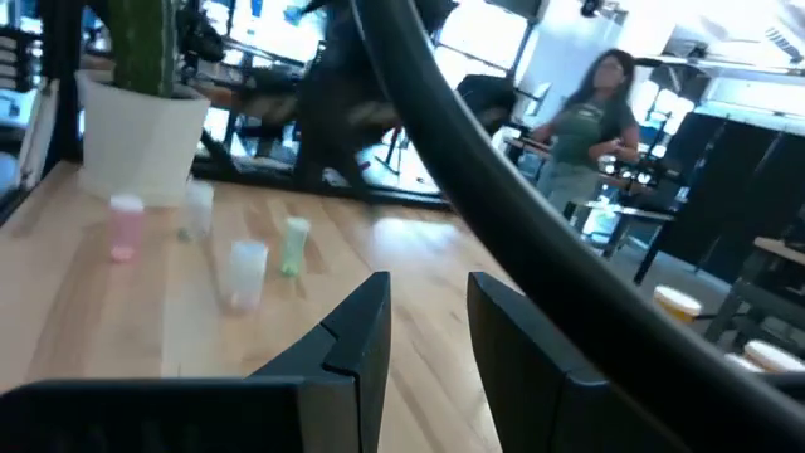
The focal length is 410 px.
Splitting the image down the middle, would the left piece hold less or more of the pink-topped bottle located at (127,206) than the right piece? more
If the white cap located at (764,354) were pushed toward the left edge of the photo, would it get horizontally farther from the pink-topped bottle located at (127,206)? no
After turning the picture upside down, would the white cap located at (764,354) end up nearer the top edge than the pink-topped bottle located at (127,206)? yes
